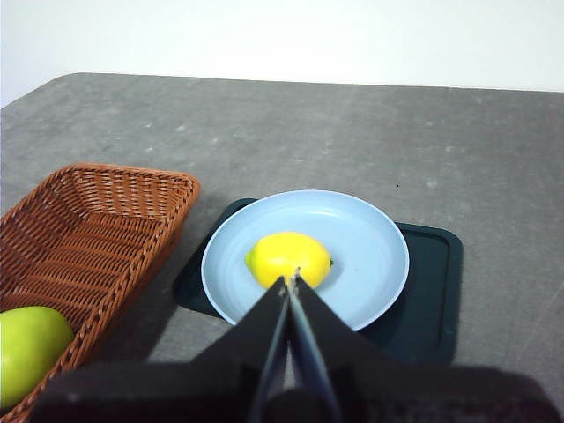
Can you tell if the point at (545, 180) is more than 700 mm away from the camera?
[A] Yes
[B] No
[B] No
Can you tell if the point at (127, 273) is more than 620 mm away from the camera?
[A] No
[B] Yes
[A] No
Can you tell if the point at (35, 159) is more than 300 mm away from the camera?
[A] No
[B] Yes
[B] Yes
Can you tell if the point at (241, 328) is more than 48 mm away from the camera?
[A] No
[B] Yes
[B] Yes
